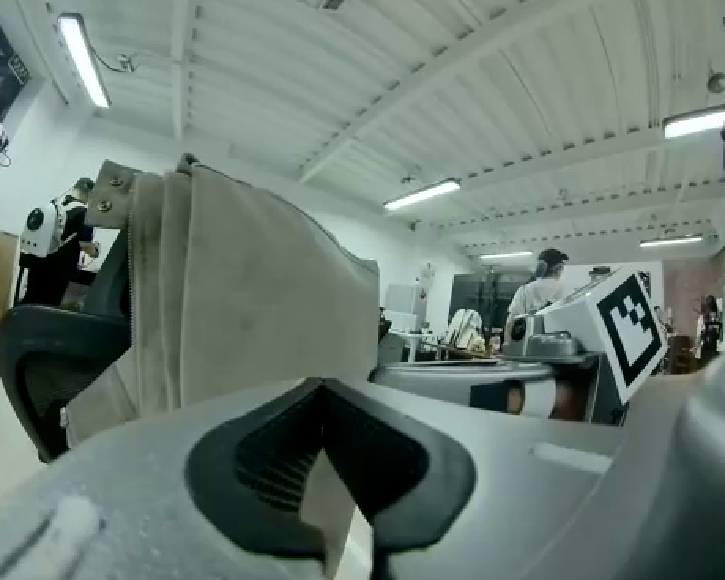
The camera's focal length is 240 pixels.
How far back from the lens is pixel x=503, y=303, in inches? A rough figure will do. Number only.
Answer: 123
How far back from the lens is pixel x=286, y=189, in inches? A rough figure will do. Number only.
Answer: 121
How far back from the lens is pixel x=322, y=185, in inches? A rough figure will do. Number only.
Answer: 136
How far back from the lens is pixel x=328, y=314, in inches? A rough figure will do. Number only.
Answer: 8
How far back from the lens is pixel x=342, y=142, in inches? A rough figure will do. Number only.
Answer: 89
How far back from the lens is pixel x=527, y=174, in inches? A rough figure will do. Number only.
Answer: 94
